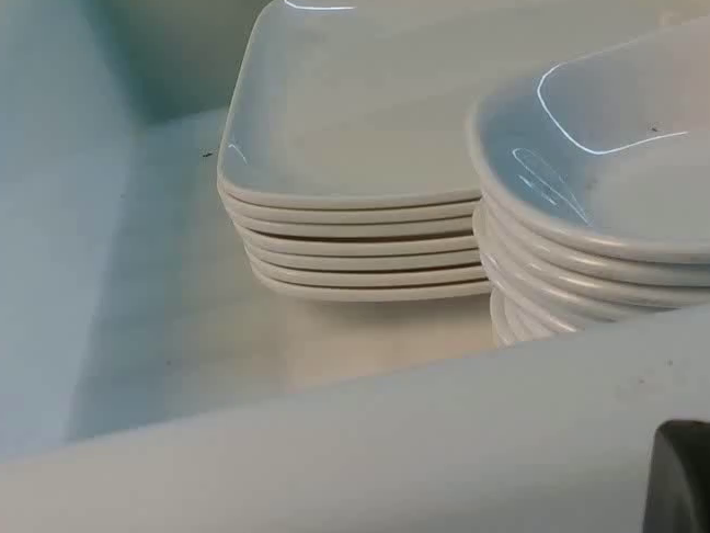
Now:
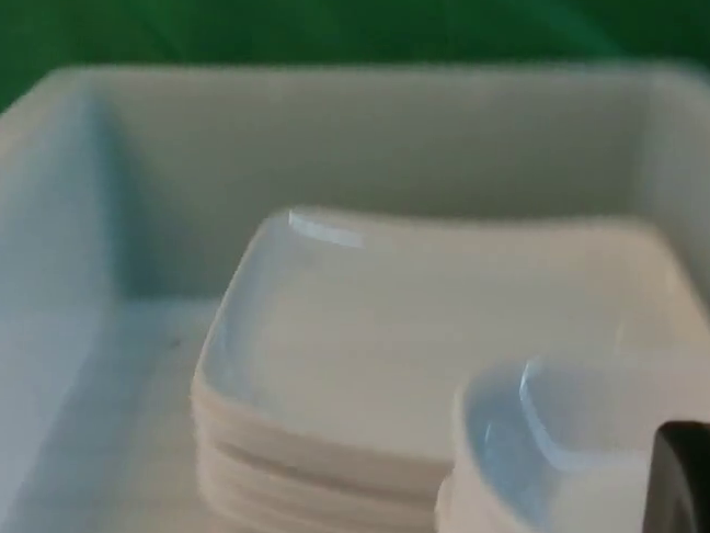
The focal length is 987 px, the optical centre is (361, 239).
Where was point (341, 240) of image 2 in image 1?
[341, 9]
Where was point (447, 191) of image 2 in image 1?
out of view
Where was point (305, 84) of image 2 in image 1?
out of view
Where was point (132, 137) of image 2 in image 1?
out of view
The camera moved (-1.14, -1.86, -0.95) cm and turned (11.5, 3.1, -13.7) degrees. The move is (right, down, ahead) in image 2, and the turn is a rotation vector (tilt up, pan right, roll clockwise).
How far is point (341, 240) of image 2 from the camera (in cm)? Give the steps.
Match in image 1: (341, 9)
Lens distortion: small
With the camera's turn undone = (341, 9) rotated by (-11.5, -3.1, 13.7) degrees = (319, 205)
Disparity in y = 205 - 240 = -35 px
Pixels from centre = 205 - 239 = -34 px
Depth = (focal length * move down - pixels from centre * move ahead) / disparity = (987 * (-1.86) - (-34) * (-0.95)) / (-35) = (-1835.82 - 32.3) / (-35) = -1868.12 / (-35) = 53.4 cm
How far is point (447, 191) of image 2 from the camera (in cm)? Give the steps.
Match in image 1: out of view, so can't triangulate
Depth by eye: about 61.8 cm
